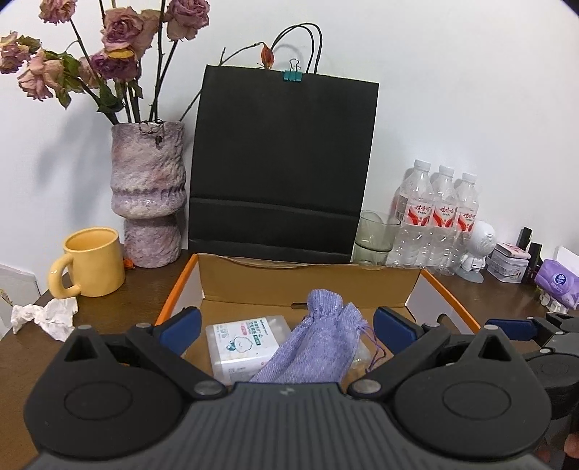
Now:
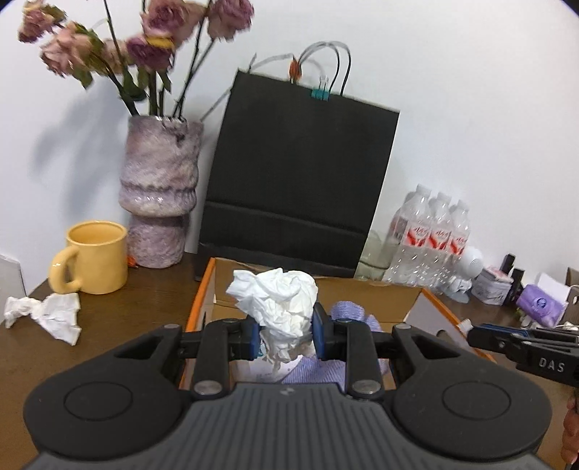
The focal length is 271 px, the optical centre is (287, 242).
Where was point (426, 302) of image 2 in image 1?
[427, 285]
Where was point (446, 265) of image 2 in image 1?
[456, 243]
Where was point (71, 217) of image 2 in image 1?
[76, 226]
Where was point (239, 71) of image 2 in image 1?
[209, 65]
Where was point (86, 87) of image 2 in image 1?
[66, 106]
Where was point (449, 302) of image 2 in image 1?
[462, 283]
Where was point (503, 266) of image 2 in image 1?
[519, 241]
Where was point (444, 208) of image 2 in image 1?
[447, 182]
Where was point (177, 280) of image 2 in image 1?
[172, 278]
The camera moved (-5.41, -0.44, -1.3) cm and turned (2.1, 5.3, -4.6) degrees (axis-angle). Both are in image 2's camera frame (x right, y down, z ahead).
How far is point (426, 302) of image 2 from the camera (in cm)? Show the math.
Same point in image 1: (427, 285)
Lens distortion: too large to triangulate
Depth ≈ 37.7 cm
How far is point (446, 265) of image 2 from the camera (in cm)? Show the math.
Same point in image 1: (456, 243)
Lens distortion: too large to triangulate
Depth ≈ 54.5 cm
